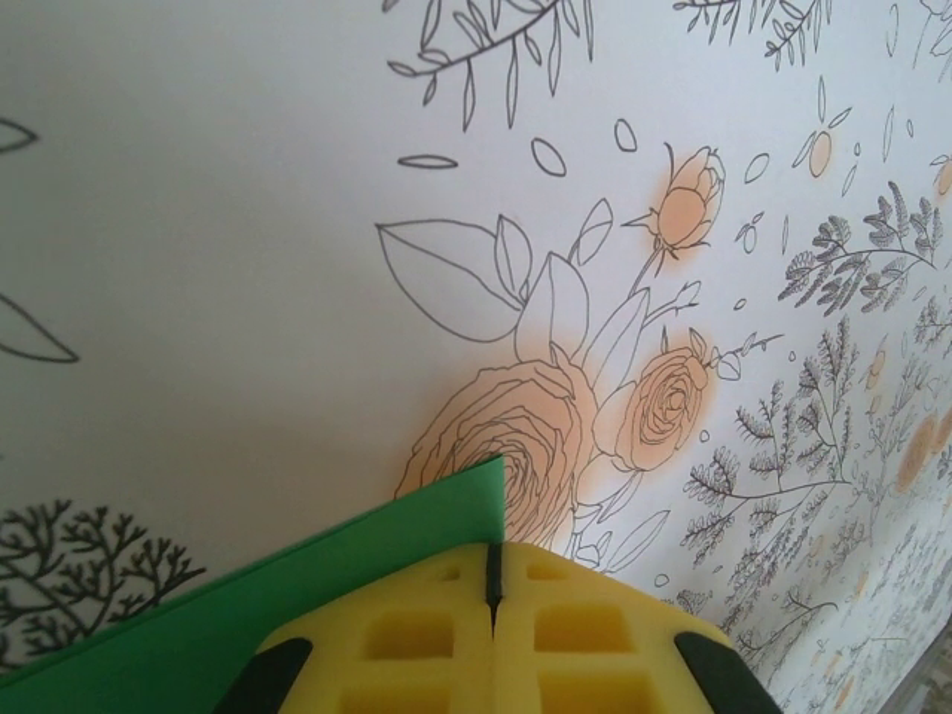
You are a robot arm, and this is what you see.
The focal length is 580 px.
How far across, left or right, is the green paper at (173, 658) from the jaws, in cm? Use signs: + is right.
-3.7
